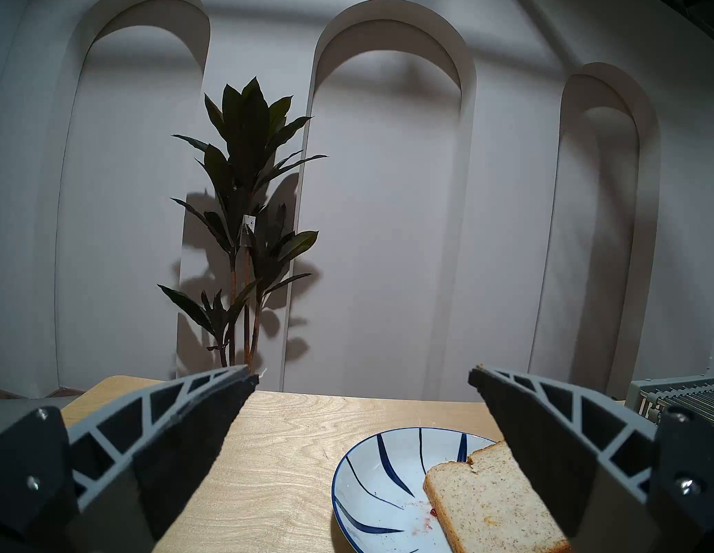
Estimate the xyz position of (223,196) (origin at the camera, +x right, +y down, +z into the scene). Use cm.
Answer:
(-52.2, -31.2, 129.0)

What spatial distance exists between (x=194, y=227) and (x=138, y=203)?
1.390 feet

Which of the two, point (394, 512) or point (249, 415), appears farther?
point (249, 415)

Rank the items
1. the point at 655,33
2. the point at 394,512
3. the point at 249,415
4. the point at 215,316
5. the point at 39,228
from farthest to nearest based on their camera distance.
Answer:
the point at 655,33, the point at 39,228, the point at 215,316, the point at 249,415, the point at 394,512

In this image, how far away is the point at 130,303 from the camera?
1.650 m

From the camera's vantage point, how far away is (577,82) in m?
1.790

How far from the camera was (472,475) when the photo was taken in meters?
0.281

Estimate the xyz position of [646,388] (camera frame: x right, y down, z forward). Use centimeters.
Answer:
(37.5, 14.7, 37.1)

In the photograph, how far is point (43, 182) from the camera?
1.411m

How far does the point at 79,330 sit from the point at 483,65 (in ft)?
8.226

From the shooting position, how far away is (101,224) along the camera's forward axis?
1.594 metres

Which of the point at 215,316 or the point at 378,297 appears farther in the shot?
the point at 378,297

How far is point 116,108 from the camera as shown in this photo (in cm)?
154.1

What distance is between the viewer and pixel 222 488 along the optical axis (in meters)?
0.274

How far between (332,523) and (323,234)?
1540mm

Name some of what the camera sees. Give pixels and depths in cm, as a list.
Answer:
- blue-striped plate (377, 476): 29.2 cm

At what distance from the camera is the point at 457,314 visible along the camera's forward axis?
1625 millimetres

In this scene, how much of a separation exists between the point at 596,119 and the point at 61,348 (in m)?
3.409
